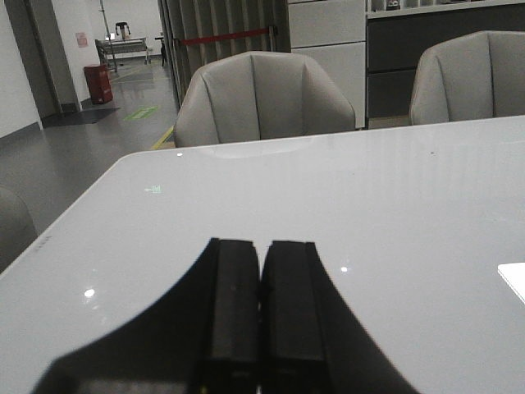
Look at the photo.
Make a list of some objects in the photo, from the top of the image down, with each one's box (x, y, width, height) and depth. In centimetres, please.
1. beige upholstered chair: [409, 31, 116, 94]; 104.6 cm
2. beige upholstered chair: [175, 52, 180, 95]; 116.6 cm
3. beige upholstered chair: [0, 186, 37, 87]; 69.8 cm

